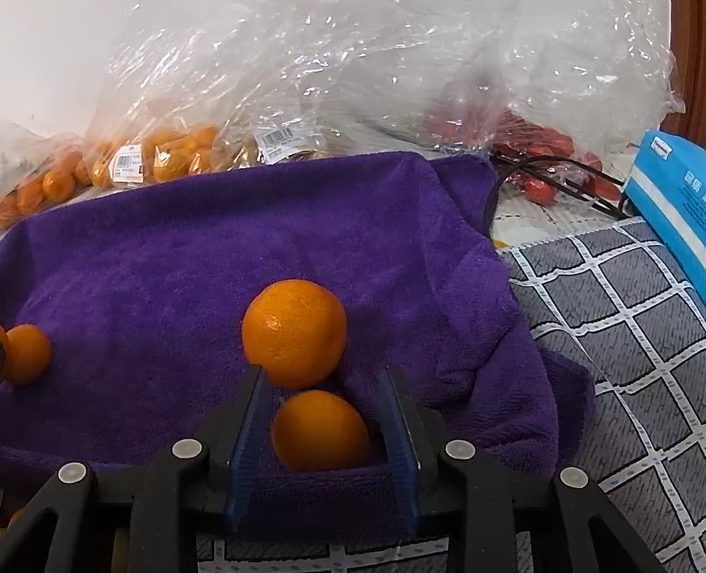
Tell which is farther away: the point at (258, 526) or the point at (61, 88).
the point at (61, 88)
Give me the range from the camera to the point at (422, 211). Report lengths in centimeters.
approx. 21.0 cm
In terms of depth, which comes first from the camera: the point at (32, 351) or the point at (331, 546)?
the point at (331, 546)
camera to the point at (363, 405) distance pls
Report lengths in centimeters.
approx. 14.5 cm
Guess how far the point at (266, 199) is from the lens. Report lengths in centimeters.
approx. 24.9 cm
